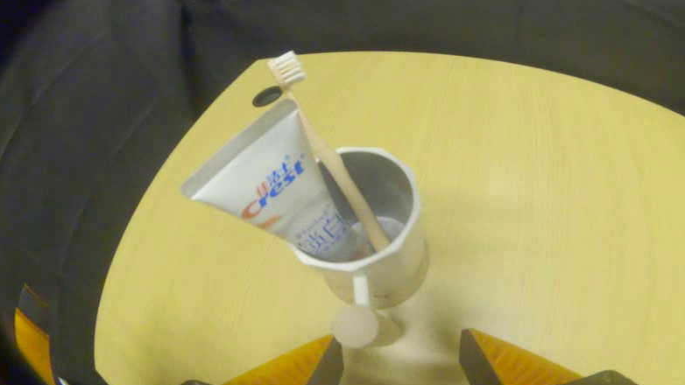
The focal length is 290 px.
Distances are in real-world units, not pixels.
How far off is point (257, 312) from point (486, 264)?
0.203 m

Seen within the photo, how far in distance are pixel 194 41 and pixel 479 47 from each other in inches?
23.43

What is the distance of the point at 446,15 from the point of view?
35.9 centimetres

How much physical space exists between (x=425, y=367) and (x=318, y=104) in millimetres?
355

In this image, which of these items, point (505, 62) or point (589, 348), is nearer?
point (589, 348)

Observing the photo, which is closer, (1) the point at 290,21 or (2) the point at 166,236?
(2) the point at 166,236

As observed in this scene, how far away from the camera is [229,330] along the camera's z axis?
0.714 ft

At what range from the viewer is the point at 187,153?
0.376m

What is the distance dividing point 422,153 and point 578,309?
226 millimetres

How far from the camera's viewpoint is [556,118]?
260mm

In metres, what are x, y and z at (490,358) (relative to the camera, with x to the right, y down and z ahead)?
(0.062, 0.083, 0.090)

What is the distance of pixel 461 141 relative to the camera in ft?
0.890

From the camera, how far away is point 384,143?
29.2 centimetres

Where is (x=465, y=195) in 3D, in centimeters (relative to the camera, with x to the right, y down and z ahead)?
(11.0, 0.2, 23.5)

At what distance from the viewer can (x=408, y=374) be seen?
16.3 cm

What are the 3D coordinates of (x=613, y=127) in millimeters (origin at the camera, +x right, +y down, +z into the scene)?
(348, -111, 229)

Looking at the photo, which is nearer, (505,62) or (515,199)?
(515,199)

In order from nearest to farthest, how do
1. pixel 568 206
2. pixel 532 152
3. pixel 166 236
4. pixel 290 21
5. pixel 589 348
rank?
pixel 589 348 < pixel 568 206 < pixel 532 152 < pixel 166 236 < pixel 290 21

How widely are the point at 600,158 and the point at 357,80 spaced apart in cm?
34.0

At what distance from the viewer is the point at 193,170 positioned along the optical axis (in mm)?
351

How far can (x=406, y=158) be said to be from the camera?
27.4 centimetres

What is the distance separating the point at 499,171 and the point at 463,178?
0.039m

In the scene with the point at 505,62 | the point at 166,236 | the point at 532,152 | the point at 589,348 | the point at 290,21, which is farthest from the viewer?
the point at 290,21
